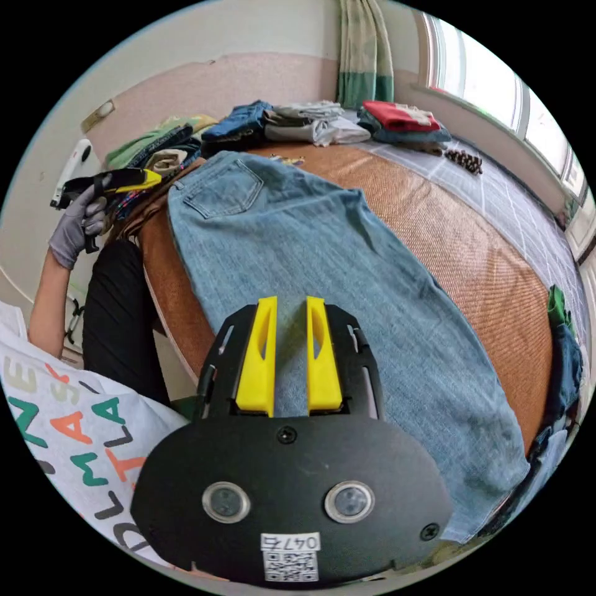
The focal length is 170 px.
camera to the spot at (434, 257) longer than camera to the spot at (438, 408)?
Yes.
camera to the spot at (377, 275) longer than camera to the spot at (328, 158)?
No.
camera to the spot at (347, 154) longer than camera to the spot at (173, 320)?
Yes.
Compute the depth of the spot at (322, 167) in camera coordinates.
Approximately 0.494 m.
How much is the distance from the spot at (173, 320) to the spot at (434, 257)?
Approximately 0.582 m.
